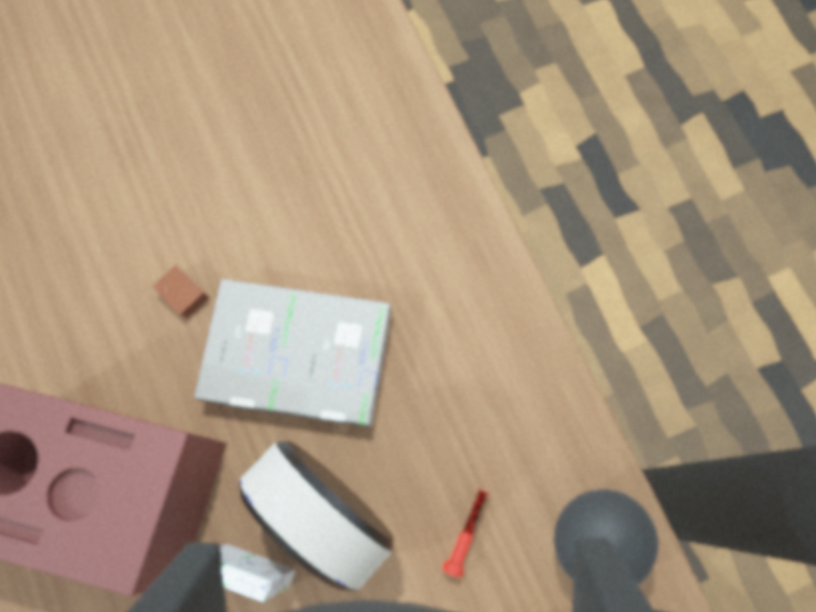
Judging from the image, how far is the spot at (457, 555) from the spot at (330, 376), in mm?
128
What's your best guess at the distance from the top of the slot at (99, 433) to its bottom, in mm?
6
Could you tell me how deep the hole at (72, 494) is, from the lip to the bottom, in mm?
5
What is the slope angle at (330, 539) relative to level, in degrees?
24
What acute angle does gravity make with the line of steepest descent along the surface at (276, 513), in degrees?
76
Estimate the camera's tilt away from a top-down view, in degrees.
17
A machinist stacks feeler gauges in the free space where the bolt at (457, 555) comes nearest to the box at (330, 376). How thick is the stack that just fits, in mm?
74
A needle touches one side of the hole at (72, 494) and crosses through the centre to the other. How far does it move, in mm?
27
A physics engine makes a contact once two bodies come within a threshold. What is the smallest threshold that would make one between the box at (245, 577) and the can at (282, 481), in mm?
20
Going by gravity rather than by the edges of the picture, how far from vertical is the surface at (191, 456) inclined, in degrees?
0
